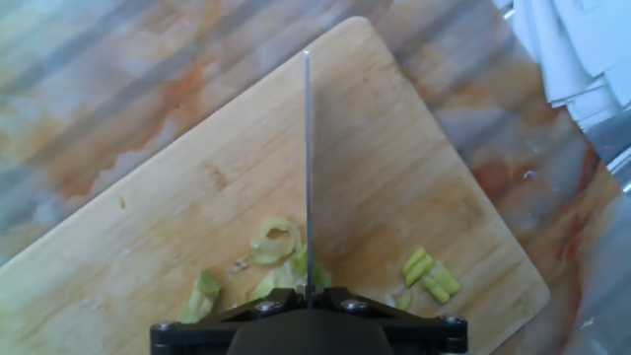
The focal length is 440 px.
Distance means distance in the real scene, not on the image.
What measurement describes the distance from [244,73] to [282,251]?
11.3 cm

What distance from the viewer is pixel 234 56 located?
0.276m

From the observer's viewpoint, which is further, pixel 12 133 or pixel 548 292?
pixel 548 292

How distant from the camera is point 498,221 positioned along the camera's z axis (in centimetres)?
29.6

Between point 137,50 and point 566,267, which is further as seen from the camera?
point 566,267

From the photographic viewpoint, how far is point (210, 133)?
26.0 cm

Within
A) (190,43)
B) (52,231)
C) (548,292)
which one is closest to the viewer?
(52,231)

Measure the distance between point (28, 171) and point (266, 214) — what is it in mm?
141

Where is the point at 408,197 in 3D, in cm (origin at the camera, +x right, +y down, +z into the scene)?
(5.7, 1.5, 28.4)

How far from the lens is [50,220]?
10.41 inches

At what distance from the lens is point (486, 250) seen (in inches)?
11.65

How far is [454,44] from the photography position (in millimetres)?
300

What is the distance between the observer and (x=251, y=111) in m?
0.263

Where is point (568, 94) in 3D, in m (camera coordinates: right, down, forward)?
(0.174, -0.055, 0.312)

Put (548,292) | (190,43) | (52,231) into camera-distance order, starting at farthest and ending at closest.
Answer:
(548,292) > (190,43) > (52,231)

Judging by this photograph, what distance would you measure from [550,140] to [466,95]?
0.233 ft

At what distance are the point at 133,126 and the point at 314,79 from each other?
4.41 inches

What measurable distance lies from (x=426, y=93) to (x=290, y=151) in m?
0.103

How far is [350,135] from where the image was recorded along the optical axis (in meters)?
0.274

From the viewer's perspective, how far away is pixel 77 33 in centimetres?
26.0

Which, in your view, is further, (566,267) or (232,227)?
(566,267)

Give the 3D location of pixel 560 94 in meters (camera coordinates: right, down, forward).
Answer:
(0.168, -0.055, 0.312)
